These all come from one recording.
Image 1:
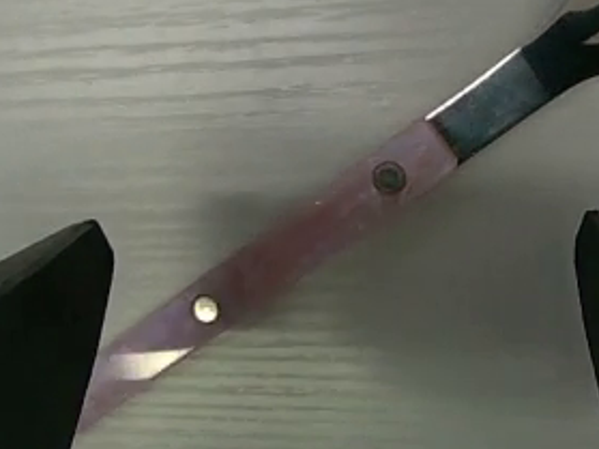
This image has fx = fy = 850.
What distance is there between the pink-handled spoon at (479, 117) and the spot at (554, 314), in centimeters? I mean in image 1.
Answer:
approx. 4.1 centimetres
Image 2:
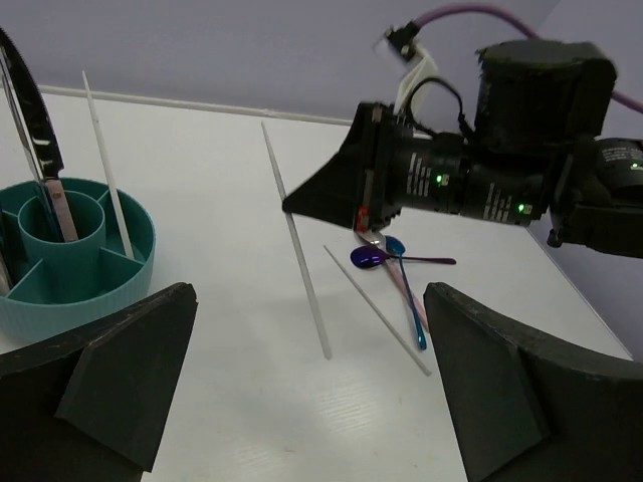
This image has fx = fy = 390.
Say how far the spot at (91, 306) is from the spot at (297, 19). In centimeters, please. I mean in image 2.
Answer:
approx. 58.3 centimetres
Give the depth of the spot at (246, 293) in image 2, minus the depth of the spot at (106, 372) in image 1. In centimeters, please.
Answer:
29.9 centimetres
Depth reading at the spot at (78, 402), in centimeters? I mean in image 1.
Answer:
approx. 14.0 centimetres
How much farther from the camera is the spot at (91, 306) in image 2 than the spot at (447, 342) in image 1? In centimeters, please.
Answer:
15.2 centimetres
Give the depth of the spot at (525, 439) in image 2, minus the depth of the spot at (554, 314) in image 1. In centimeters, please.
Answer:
-8.7 centimetres
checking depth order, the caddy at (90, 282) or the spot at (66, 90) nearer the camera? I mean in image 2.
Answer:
the caddy at (90, 282)
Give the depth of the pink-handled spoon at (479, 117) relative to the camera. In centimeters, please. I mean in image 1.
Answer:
approx. 15.9 centimetres
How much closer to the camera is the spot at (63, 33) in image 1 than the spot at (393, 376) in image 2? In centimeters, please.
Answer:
31.3 centimetres
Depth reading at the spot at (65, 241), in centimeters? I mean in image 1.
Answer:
approx. 13.7 centimetres
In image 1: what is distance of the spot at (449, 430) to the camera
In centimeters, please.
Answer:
approx. 17.5 centimetres
